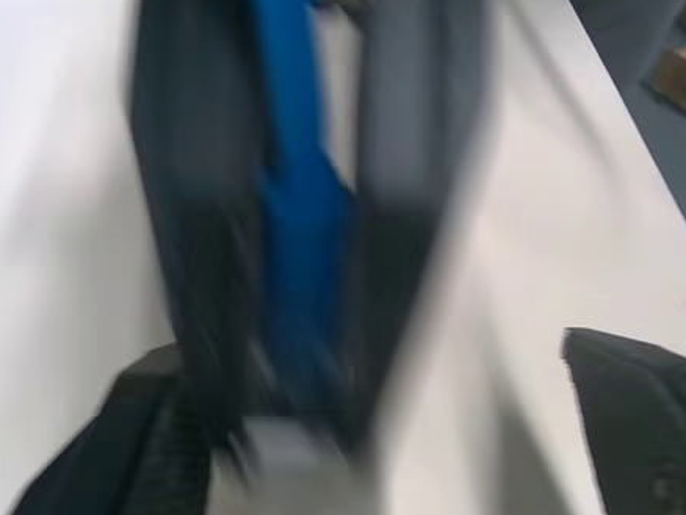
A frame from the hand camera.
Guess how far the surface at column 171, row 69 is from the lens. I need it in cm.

6.3 cm

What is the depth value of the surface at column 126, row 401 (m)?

0.072 m

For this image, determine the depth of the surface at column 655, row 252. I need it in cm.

15.3 cm

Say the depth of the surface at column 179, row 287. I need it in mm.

62 mm

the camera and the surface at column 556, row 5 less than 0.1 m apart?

No

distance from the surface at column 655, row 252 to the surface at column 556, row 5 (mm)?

110 mm

